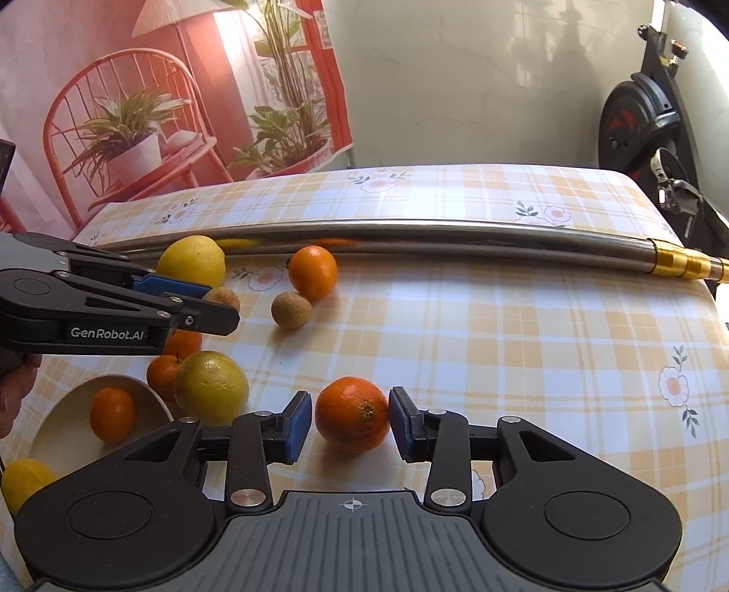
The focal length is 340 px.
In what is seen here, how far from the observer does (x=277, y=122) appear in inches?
34.70

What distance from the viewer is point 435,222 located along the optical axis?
0.793 ft

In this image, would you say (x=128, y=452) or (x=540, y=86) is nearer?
(x=128, y=452)

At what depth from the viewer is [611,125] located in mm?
739

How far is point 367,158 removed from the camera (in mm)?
1285

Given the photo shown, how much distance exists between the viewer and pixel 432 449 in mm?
95

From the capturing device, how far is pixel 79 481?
0.049 meters

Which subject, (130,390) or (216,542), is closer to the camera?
(216,542)

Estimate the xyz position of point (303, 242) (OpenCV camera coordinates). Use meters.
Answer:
(-0.039, -0.063, 0.277)

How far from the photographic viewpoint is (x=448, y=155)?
4.021 ft

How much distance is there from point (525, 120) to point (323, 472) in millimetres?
1376

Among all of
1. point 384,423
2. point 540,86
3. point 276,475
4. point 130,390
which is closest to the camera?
point 384,423

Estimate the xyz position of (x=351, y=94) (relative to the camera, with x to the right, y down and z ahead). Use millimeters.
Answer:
(7, -852, 1097)

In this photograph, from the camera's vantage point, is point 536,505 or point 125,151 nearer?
point 536,505

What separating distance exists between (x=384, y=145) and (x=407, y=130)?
4.52 inches

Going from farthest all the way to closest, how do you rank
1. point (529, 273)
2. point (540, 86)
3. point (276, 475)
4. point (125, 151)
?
point (540, 86) → point (125, 151) → point (529, 273) → point (276, 475)

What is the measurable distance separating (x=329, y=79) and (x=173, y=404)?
3.622 feet

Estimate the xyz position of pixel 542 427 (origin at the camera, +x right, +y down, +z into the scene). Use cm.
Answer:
(10.8, 6.1, 16.1)

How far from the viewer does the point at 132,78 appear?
1.677 ft

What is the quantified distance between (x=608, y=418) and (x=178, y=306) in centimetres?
24.4

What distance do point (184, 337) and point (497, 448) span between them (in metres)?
0.215

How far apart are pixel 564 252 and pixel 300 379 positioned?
21.2cm

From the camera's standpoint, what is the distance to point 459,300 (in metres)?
0.228
